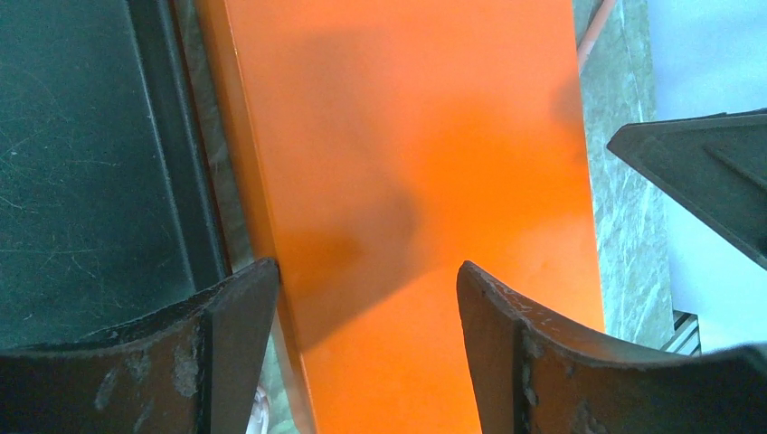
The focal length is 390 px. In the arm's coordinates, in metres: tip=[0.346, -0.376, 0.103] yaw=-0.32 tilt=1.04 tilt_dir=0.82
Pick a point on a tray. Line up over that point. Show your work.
Tray: pixel (110, 240)
Spot straight below the gripper: (345, 261)
Error right in the image: about -0.081 m
Error up in the image: about 0.008 m
Image right, in the arm's axes = (cos(yaw), sin(yaw)) = (cos(-0.32), sin(-0.32)) = (0.949, -0.315)
Image up, in the arm's axes = (-sin(yaw), cos(yaw)) = (0.315, 0.949)
Move = error right * image right + error up * image up = -0.081 * (0.949, -0.315) + 0.008 * (0.315, 0.949) = (-0.074, 0.033) m
Target = tip + move = (0.346, -0.376) + (-0.074, 0.033) = (0.272, -0.343) m
Distance to move = sqrt((-0.074)^2 + 0.033^2) = 0.081 m
Lined up already (within 0.02 m)? 0.081 >= 0.02, so no
